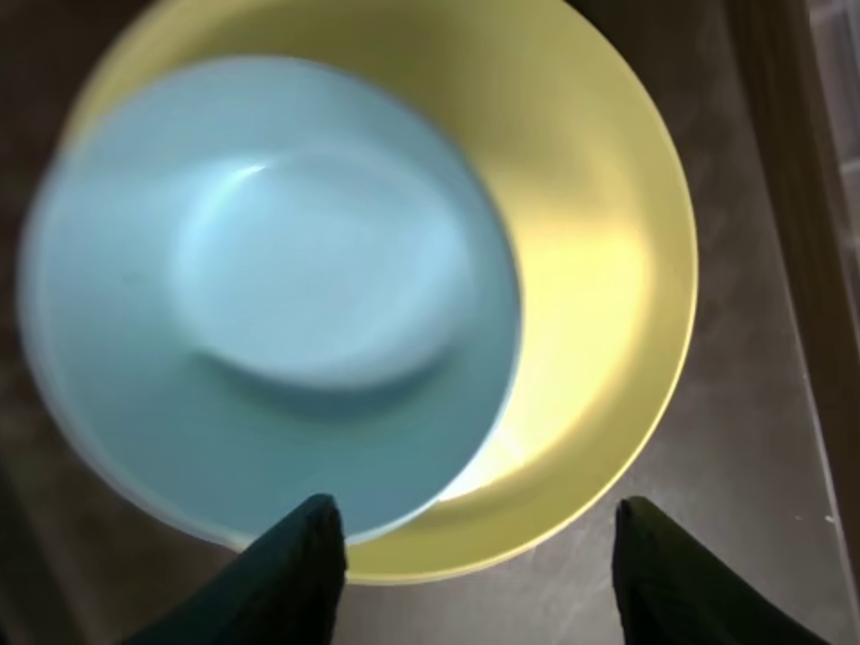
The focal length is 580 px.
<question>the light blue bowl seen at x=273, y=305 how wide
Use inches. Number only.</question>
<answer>4.6</answer>
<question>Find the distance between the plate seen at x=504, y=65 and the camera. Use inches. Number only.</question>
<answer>6.7</answer>
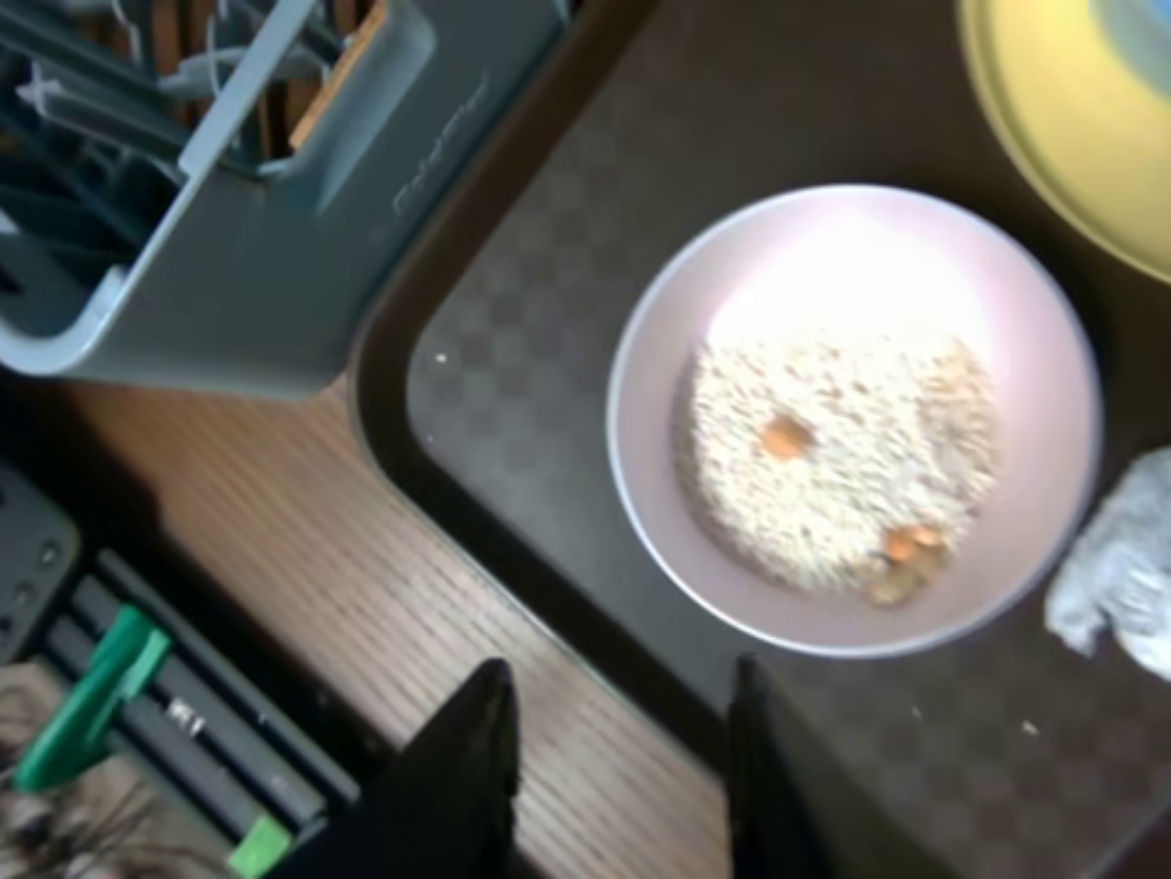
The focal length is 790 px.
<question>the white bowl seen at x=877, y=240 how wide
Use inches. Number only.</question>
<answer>5.1</answer>
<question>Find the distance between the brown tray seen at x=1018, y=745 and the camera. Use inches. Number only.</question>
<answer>9.2</answer>
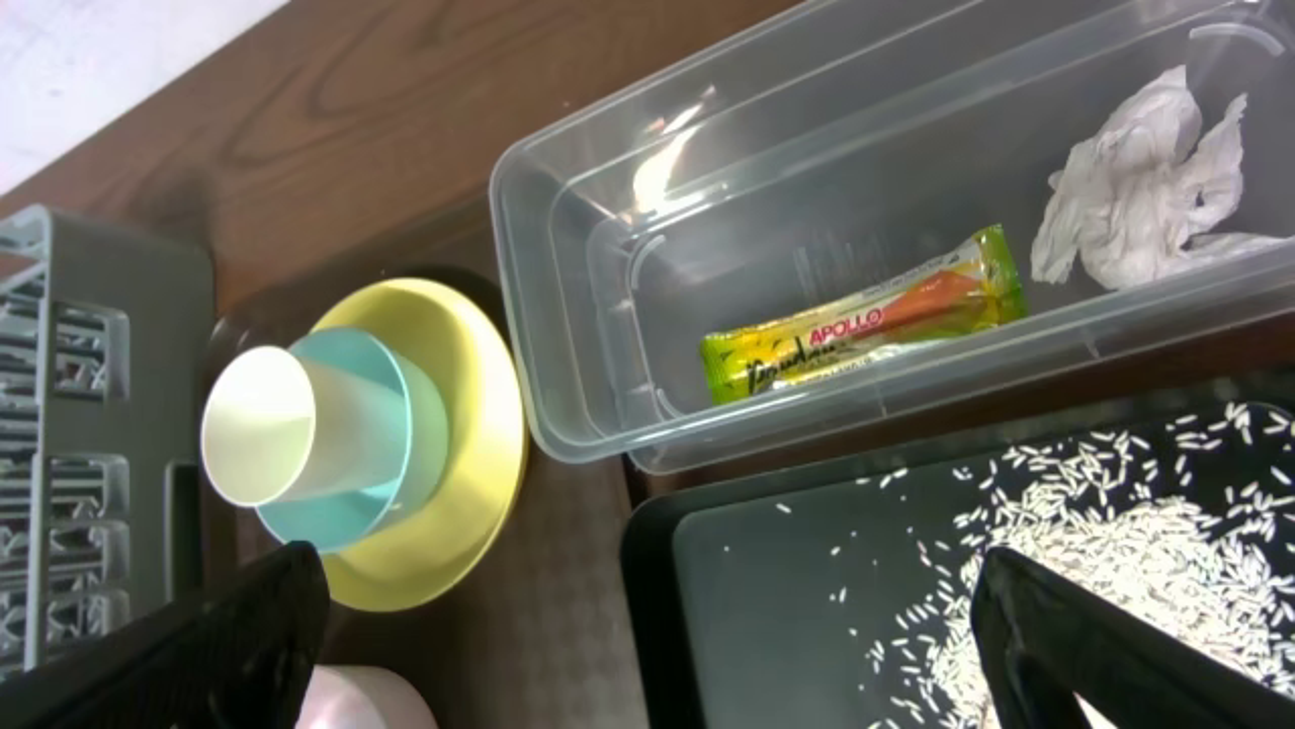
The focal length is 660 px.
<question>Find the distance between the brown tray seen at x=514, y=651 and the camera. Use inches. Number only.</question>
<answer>13.2</answer>
